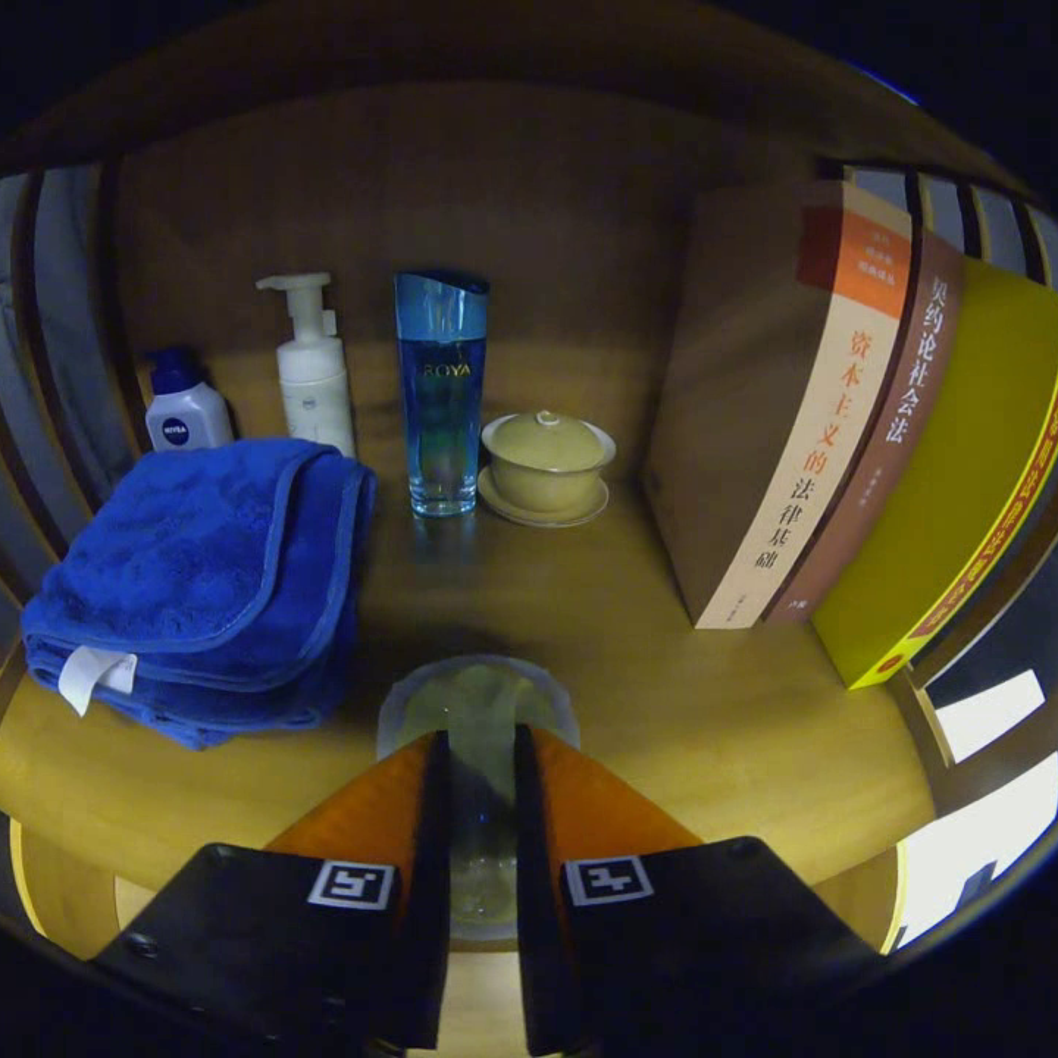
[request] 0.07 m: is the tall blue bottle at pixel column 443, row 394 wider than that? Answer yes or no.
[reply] No.
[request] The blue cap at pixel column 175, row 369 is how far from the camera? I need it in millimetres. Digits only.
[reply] 279
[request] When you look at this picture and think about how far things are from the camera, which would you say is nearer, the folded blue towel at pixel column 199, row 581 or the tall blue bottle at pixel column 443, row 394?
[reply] folded blue towel
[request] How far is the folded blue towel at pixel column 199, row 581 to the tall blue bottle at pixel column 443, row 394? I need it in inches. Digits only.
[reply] 7.2
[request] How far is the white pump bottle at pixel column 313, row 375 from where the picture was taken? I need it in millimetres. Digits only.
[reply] 287
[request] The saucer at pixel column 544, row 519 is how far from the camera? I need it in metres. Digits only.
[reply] 0.320
